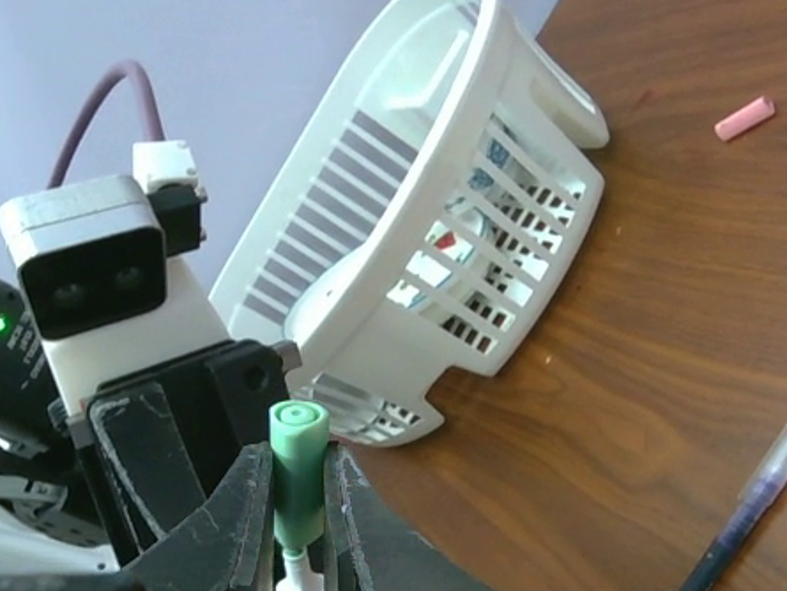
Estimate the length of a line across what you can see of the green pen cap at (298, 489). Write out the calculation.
Physical span ≈ 3.1 cm
Endpoints: (298, 400), (298, 549)
Apparent span = 549 - 400 = 149 px
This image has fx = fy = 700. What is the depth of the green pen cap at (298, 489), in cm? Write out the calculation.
Distance = focal length × physical span / apparent span = 700 × 3.1 / 149 = 14.6 cm
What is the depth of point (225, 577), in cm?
8.1
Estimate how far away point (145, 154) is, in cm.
22.3
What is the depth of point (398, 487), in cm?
57.5
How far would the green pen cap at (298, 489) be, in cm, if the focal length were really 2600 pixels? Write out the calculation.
Distance = focal length × physical span / apparent span = 2600 × 3.1 / 149 = 54.1 cm
